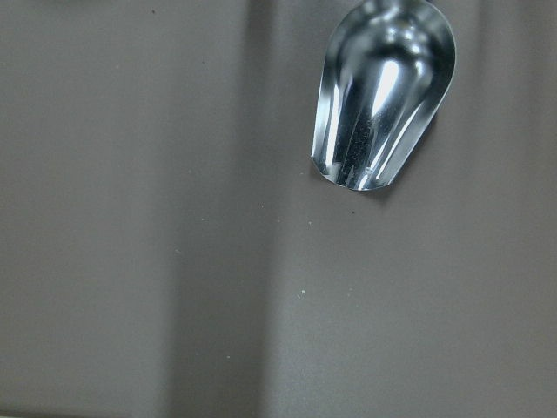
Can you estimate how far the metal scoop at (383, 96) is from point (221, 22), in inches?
6.2 inches.

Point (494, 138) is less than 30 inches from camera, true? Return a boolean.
True

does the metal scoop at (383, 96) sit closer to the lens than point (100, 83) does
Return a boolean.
True

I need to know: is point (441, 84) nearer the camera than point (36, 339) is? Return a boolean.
True

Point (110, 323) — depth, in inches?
14.2 inches.

